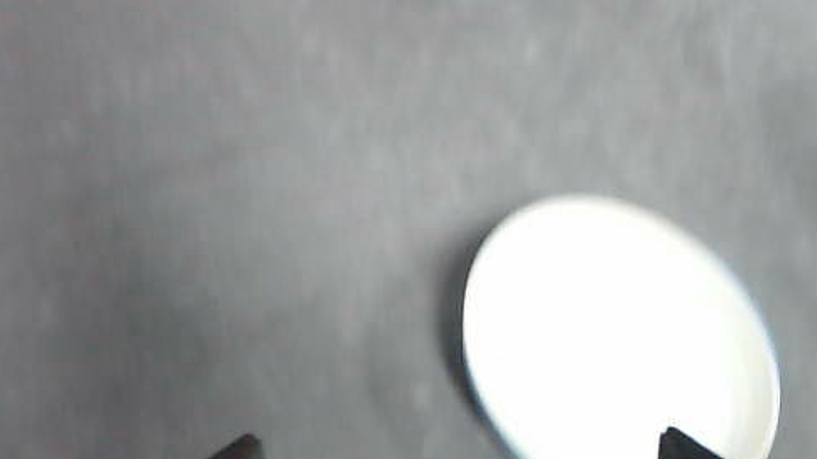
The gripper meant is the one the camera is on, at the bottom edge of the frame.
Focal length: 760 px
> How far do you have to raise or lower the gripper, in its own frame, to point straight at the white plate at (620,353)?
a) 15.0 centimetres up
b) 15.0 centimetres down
b
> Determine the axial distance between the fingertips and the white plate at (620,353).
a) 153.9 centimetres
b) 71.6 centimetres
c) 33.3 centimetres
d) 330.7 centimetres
c
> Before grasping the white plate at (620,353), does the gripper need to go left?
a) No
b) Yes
a
